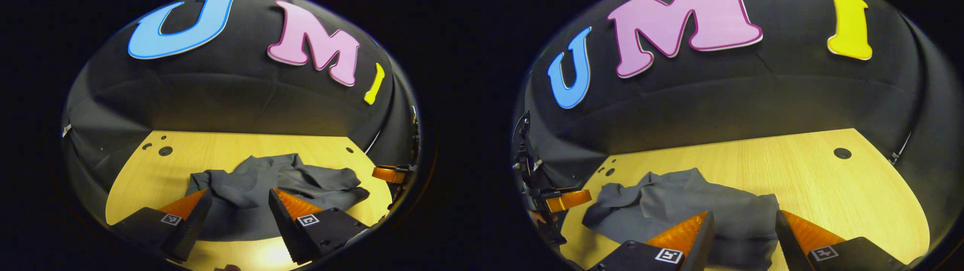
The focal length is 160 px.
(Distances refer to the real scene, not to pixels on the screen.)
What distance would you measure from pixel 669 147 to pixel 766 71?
411 mm

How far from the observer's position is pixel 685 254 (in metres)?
0.068

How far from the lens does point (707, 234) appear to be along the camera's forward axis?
0.333 ft

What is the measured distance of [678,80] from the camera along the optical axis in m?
0.342

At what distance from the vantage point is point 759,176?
13.81 inches

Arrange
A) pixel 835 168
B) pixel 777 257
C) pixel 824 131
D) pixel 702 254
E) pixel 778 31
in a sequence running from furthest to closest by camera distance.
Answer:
pixel 824 131 > pixel 835 168 > pixel 778 31 > pixel 777 257 > pixel 702 254

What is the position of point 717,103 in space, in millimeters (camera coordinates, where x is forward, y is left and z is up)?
(392, 14, 94)

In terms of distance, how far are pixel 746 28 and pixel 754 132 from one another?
328mm

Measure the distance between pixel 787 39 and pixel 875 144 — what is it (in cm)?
54.6

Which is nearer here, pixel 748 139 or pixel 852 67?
pixel 852 67

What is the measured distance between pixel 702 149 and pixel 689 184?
165 millimetres

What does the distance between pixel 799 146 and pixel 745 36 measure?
1.180ft

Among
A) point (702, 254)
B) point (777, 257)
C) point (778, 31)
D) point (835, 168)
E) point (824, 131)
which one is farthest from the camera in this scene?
point (824, 131)

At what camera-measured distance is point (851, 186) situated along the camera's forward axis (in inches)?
9.43

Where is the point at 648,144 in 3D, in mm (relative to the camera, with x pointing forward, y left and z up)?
(514, 267, -28)

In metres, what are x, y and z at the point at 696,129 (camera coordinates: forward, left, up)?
(0.463, 0.079, 0.020)

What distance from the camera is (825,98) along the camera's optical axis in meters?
0.357

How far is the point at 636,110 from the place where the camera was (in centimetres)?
40.1

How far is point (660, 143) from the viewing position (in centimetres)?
51.3

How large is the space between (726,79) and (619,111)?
334 millimetres

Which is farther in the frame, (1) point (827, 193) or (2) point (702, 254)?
(1) point (827, 193)

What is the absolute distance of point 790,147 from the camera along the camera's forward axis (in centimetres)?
41.5

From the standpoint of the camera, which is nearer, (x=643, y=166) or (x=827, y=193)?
(x=827, y=193)
